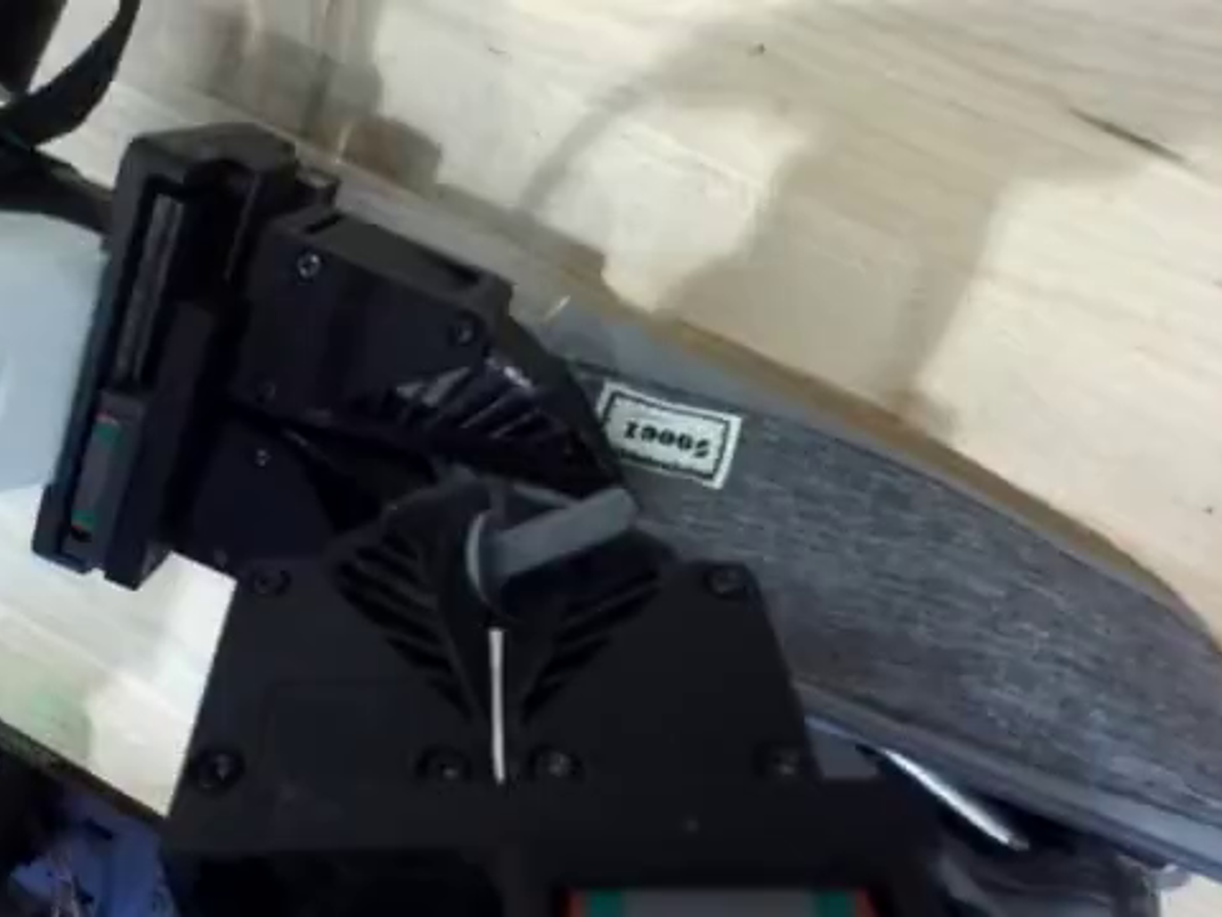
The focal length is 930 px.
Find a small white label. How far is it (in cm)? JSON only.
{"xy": [673, 436], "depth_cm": 23.5}
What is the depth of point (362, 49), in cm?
28.1
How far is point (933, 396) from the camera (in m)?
0.265
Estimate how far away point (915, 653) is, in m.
0.212
